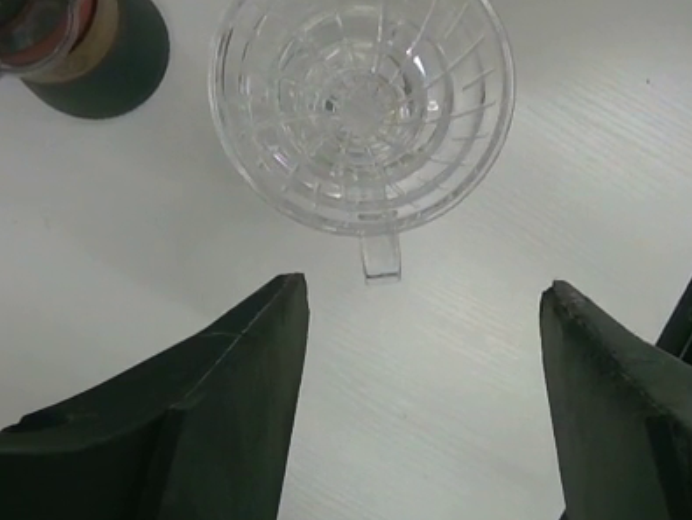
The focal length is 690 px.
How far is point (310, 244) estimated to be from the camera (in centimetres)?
44.5

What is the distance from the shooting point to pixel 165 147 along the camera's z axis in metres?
0.441

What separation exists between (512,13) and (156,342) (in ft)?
1.028

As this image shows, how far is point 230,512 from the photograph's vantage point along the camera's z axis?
0.101 meters

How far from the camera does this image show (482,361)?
1.476ft

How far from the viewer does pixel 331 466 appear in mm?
454

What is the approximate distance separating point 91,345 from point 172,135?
0.462 ft

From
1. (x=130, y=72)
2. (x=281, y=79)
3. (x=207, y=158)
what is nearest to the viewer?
(x=281, y=79)

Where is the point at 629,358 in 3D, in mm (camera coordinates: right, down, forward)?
(41, 14, 96)

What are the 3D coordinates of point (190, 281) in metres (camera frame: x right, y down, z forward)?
(-0.098, 0.013, 0.446)

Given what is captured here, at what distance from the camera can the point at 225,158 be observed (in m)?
0.442

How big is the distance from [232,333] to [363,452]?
0.360m

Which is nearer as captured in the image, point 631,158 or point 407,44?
point 407,44

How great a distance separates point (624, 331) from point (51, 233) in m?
0.407

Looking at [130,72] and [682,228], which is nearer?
[130,72]

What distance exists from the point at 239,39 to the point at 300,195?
5.7 centimetres

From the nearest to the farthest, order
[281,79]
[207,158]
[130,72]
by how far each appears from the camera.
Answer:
1. [281,79]
2. [130,72]
3. [207,158]

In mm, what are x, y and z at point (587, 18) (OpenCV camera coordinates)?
(162, -162, 435)

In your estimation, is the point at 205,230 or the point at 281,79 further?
the point at 205,230

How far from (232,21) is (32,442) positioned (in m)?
0.191

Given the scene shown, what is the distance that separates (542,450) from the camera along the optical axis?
1.489 feet

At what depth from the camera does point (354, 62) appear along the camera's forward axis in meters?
0.259

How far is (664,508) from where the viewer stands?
0.071 meters
